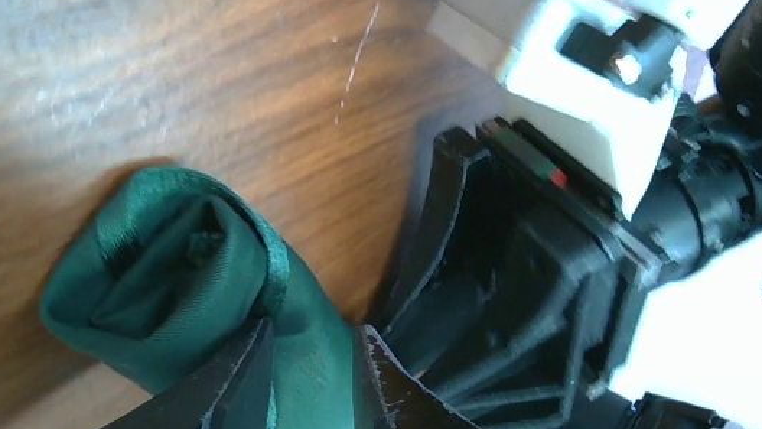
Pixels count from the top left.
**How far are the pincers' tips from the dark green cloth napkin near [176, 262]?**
0.039 m.

